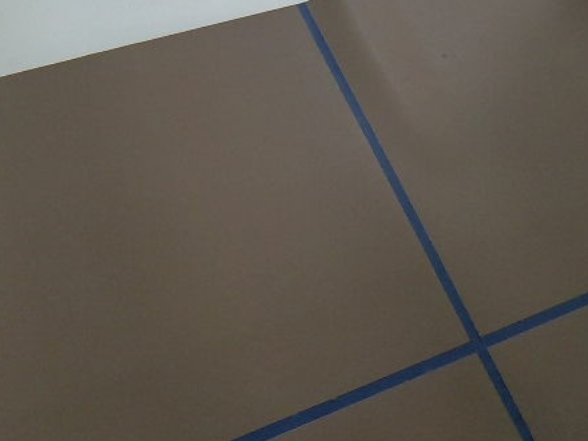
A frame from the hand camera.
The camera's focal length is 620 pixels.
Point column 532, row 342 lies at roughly 54 centimeters from the camera.
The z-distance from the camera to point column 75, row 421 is 48 centimeters.
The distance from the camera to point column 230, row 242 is 55 centimeters.
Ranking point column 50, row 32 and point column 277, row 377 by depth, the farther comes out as point column 50, row 32.
